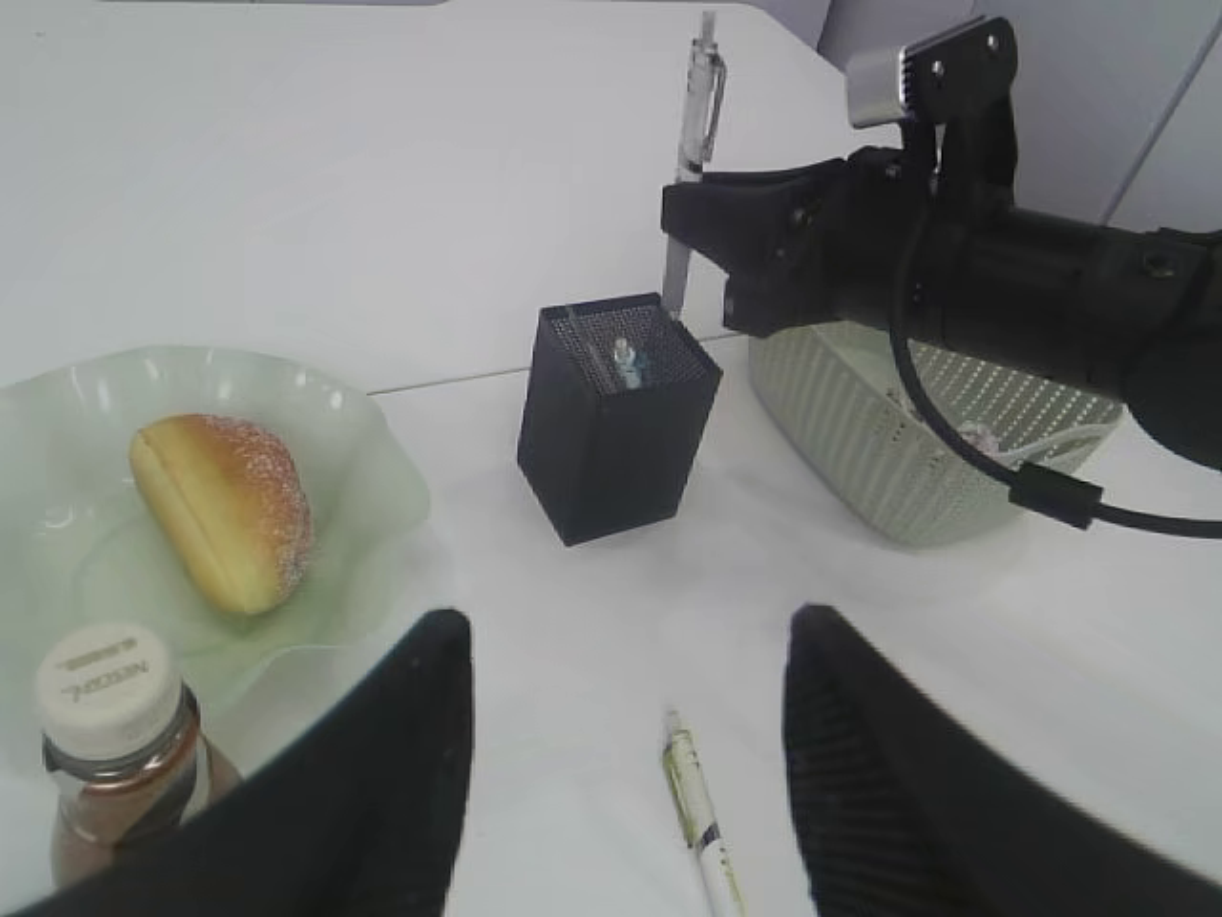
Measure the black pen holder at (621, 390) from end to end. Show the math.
Real span ~ 13.1 cm
Opposite edges: (598, 536), (638, 297)
Span in pixels = sqrt((638 - 598)**2 + (536 - 297)**2) = 242 px
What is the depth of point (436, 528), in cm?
50.1
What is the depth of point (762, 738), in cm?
44.3
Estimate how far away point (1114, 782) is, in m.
0.461
